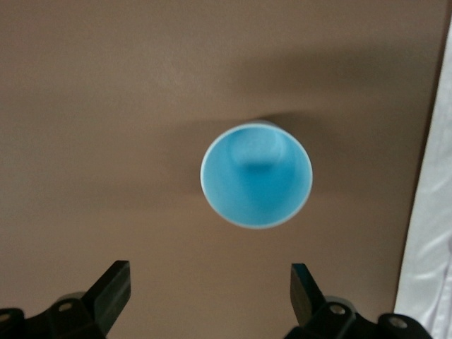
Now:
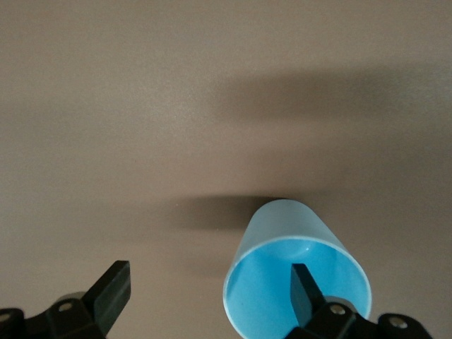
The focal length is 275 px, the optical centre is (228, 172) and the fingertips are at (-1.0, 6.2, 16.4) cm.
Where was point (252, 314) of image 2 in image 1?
[225, 199]
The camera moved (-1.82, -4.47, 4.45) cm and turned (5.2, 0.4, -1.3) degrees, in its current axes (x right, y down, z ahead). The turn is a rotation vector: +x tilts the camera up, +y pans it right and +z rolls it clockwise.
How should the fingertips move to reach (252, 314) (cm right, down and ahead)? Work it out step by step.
Match in image 1: (225, 199)
Lens distortion: small
Without the rotation = (225, 199) rotated by (-5.2, -0.4, 1.3) degrees = (222, 224)
Shift in y = 224 − 314 = -90 px
Pixels from centre = 224 − 172 = 52 px
Depth = (focal length × move down − pixels from centre × move ahead) ÷ shift = (275 × (-4.47) − 52 × 4.45) ÷ (-90) = (-1229.25 − 231.4) ÷ (-90) = -1460.65 ÷ (-90) = 16.2 cm
Right of the camera = (x − centre x) × depth ÷ focal length = (252 − 228) × 16.2 ÷ 275 = 1.4 cm
Down from the camera = (y − centre y) × depth ÷ focal length = (314 − 172) × 16.2 ÷ 275 = 8.4 cm
Offset = (right, down, depth) − fingertips = (1.4, 8.4, 16.2) − (-1.0, 6.2, 16.4) = (2.4, 2.2, -0.2) cm
Between the fingers? no
